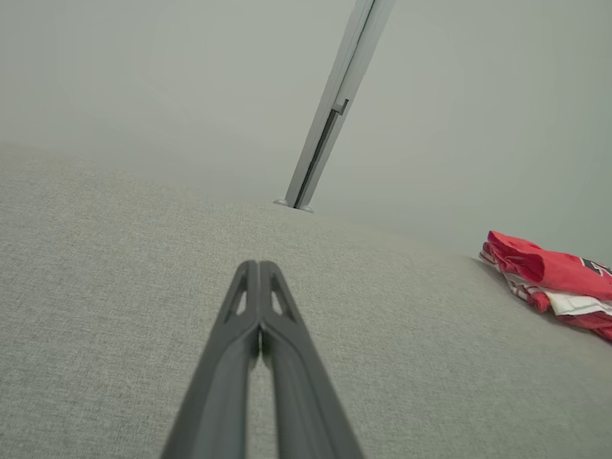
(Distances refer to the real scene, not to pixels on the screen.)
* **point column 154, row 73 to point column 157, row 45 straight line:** 51 millimetres.
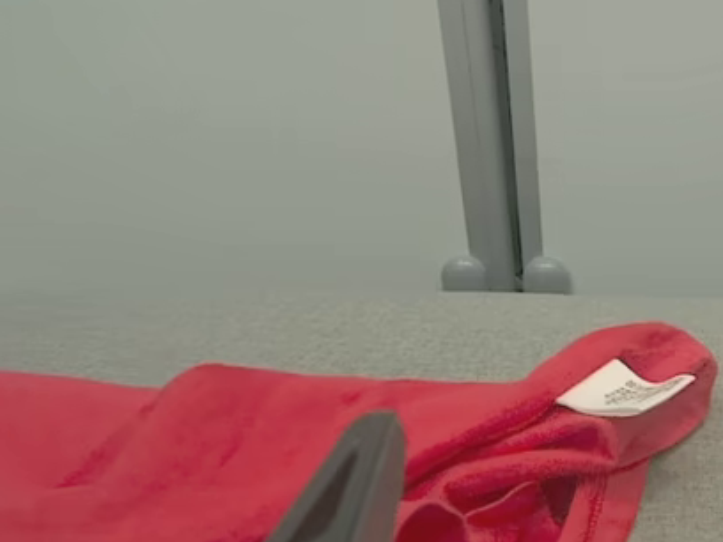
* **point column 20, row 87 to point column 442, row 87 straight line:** 352 millimetres.
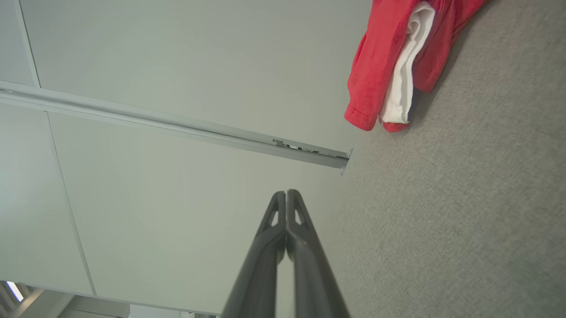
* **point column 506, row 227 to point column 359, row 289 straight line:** 179 millimetres.
